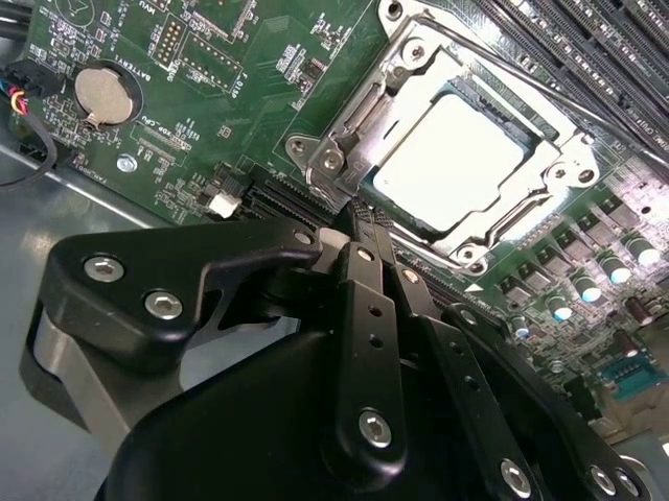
Q1. What's the depth of the spot at (x=251, y=403) in this frame? Use mm.
A1. 65 mm.

Q2. Estimate depth: the spot at (x=250, y=148). Use mm.
A2. 158 mm.

Q3. Could you figure out which of the spot at (x=198, y=401) and the spot at (x=533, y=43) is farther away?
A3. The spot at (x=533, y=43).

Q4. I'd like the distance from the camera to the spot at (x=400, y=114). Use mm.
A4. 140 mm.

Q5. Find out if the spot at (x=469, y=335) is farther than 170 mm from the camera
Return a boolean.
A5. False

Q6. How far would I have to move to get from the spot at (x=250, y=148) to the spot at (x=400, y=114) in a straight line? Use mm.
A6. 58 mm.

Q7. What's the range from the camera to the spot at (x=236, y=185)? Use mm.
A7. 149 mm.

